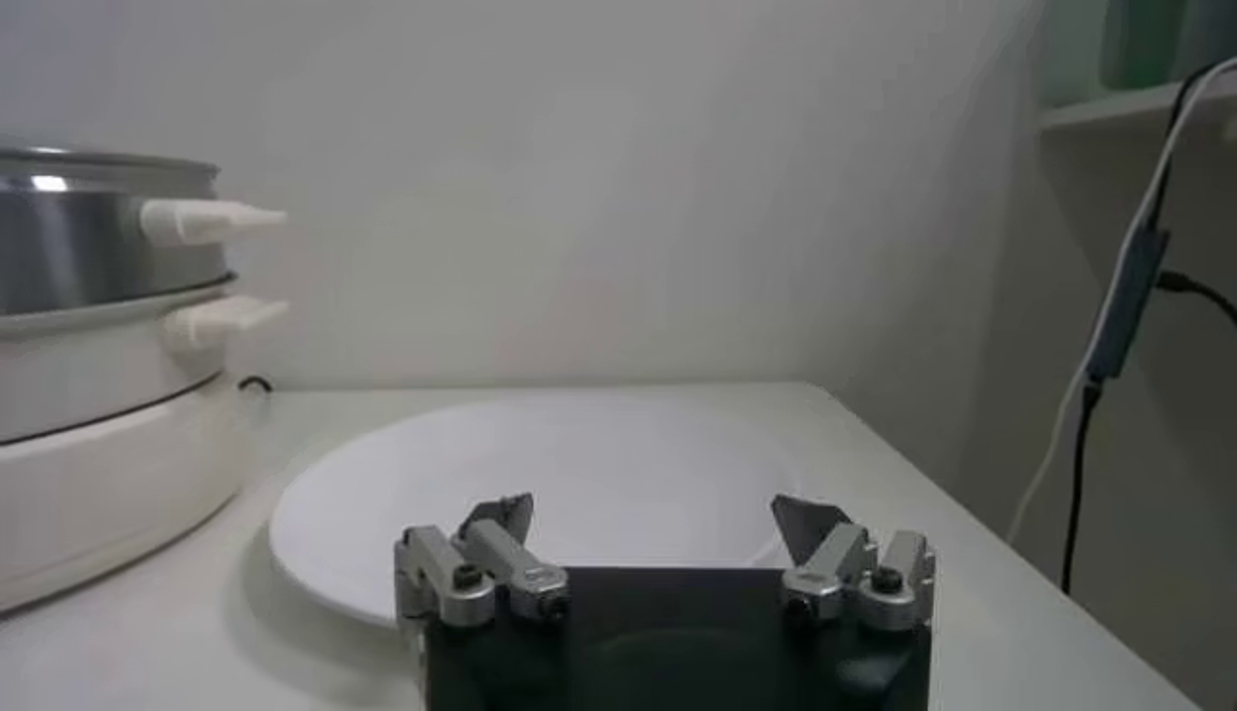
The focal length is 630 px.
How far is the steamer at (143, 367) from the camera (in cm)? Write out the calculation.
Actual size ~ 21.7 cm
Edge pixels: (143, 157), (143, 555)
Size in the image = 555 - 157 = 398 px
Depth = focal length * actual size / size in the image = 630 * 21.7 / 398 = 34.3 cm
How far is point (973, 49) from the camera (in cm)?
62.2
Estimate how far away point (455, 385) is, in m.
0.692
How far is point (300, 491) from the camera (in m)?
0.379
